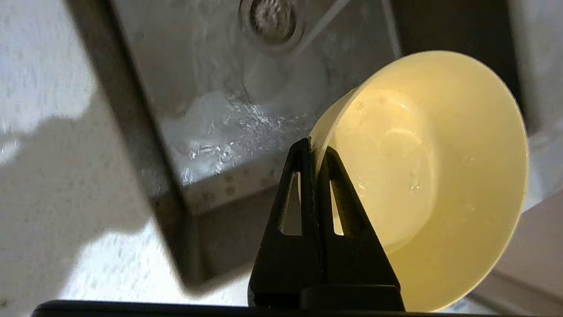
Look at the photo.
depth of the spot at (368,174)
about 171 millimetres
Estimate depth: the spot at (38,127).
about 211 millimetres
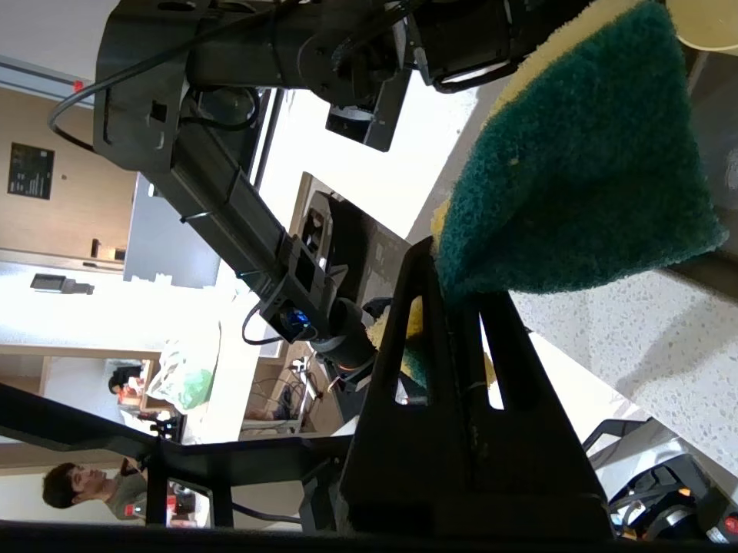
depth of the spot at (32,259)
about 3190 millimetres
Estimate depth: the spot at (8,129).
about 2868 millimetres
